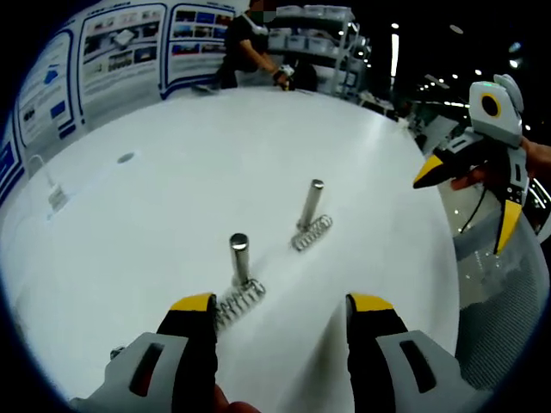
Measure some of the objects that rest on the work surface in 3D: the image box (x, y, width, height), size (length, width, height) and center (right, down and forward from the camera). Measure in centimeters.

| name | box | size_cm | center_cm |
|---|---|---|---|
| silver metal pin | [230, 233, 20, 54] | [1.2, 1.1, 5.8] | [-2.4, 4.2, 12.0] |

